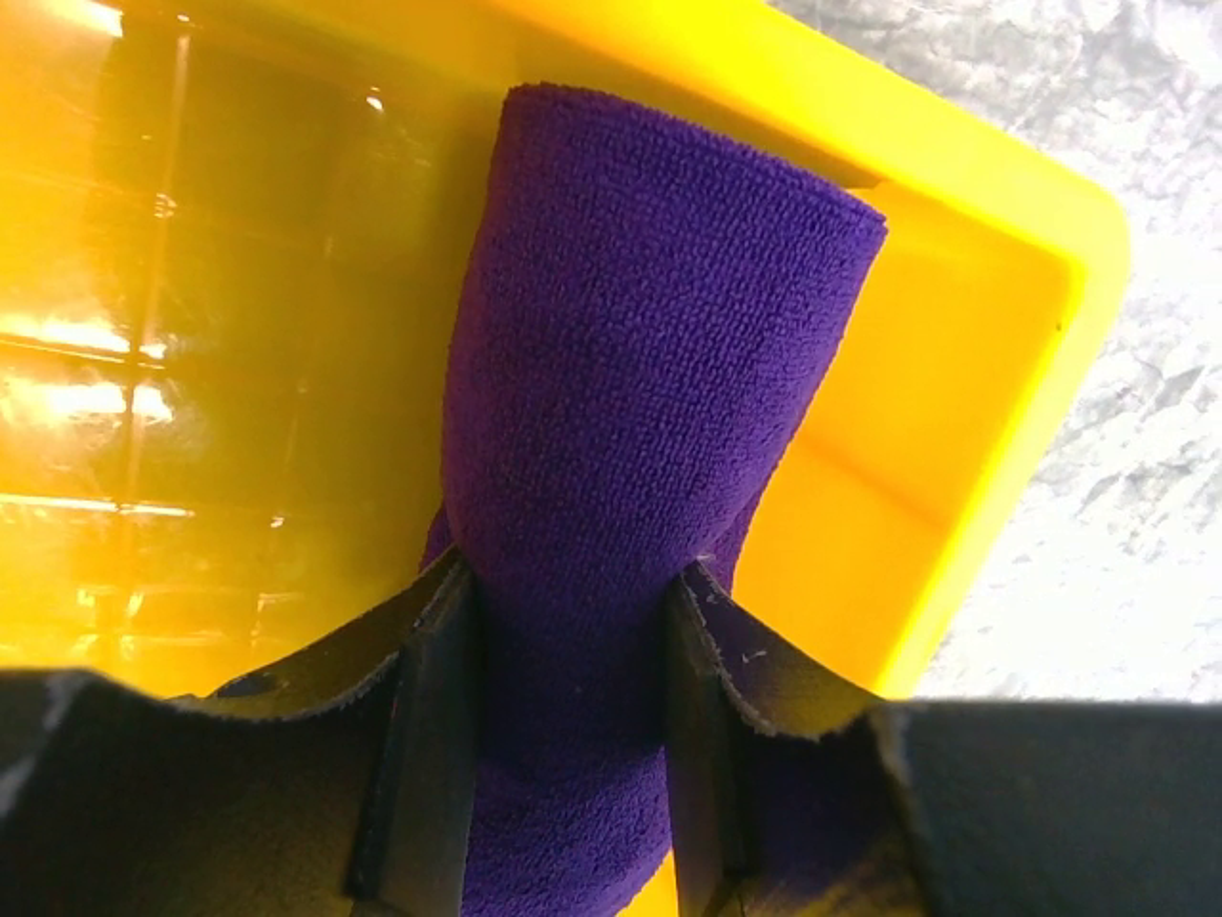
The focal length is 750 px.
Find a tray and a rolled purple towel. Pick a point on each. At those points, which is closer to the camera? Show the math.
Tray: pixel (1003, 325), depth ~ 13.6 cm
Rolled purple towel: pixel (650, 363), depth ~ 10.1 cm
Comparison: 10.1 < 13.6
Closer: rolled purple towel
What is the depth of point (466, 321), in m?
0.114
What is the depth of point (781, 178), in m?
0.096
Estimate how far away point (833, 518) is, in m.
0.166
